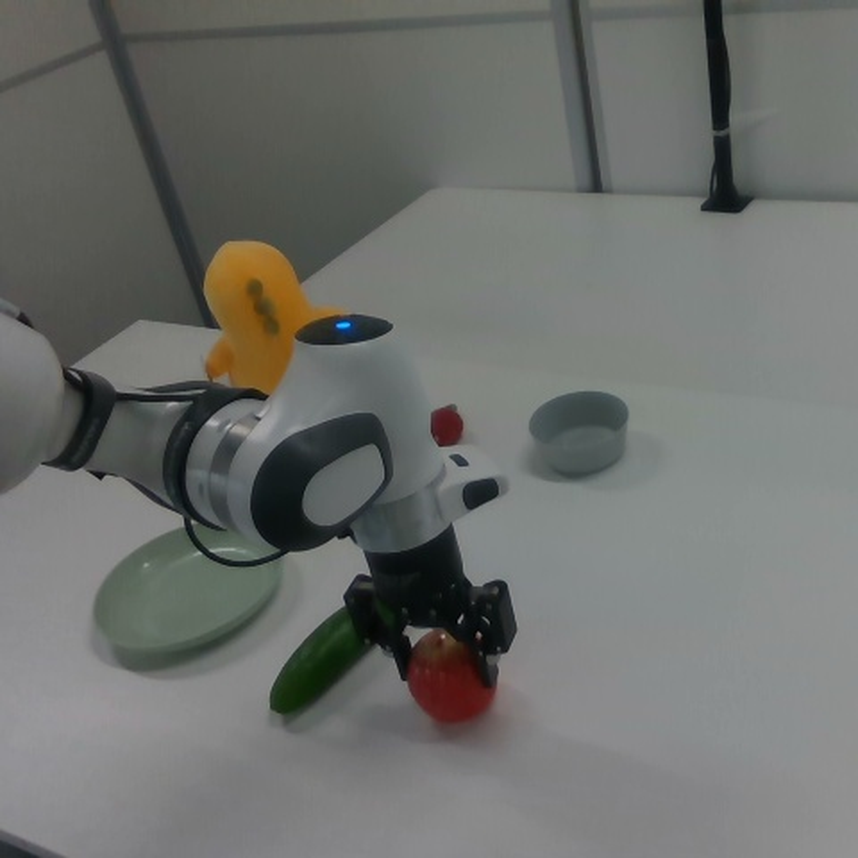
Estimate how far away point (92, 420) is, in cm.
71.4
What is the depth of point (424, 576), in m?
0.857
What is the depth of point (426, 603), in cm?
90.0
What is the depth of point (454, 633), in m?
0.903
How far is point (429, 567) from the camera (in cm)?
85.7
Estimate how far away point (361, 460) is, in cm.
74.7
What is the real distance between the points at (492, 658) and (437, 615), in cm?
6.7
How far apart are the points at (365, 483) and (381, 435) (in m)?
0.039
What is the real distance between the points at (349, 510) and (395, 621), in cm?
19.7
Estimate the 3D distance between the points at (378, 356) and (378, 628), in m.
0.295
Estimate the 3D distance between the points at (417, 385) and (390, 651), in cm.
27.0
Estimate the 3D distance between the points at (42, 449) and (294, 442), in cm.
17.3
